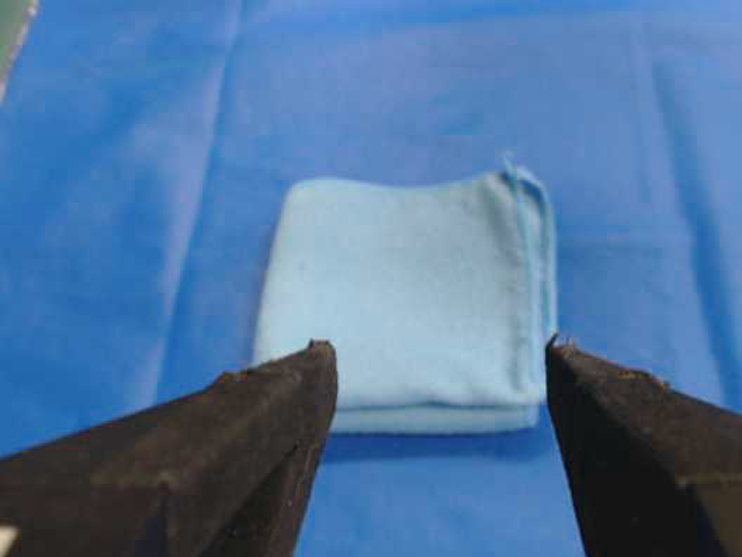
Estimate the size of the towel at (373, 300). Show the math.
Real size ≈ 15.2 cm
Edge pixels: (260, 303), (555, 296)
Size in pixels = √((555 - 260)² + (303 - 296)²) = 295 px
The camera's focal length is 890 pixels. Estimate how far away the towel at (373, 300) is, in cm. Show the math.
Distance from the camera = focal length · real size / size in pixels = 890 · 15.2 / 295 = 45.9 cm
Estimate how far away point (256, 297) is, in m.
0.476
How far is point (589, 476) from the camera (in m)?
0.138
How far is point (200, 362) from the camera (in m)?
0.454
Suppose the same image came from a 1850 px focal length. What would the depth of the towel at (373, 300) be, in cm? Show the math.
Distance from the camera = focal length · real size / size in pixels = 1850 · 15.2 / 295 = 95.3 cm
